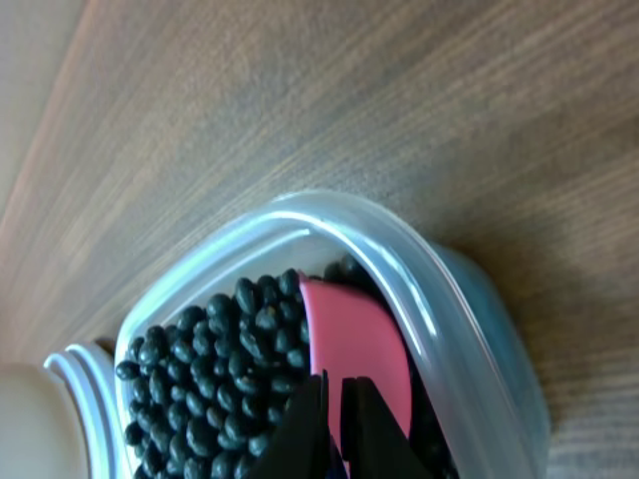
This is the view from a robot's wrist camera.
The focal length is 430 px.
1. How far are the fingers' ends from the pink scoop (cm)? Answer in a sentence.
From the end effector fingertips to the pink scoop it is 1.9cm.
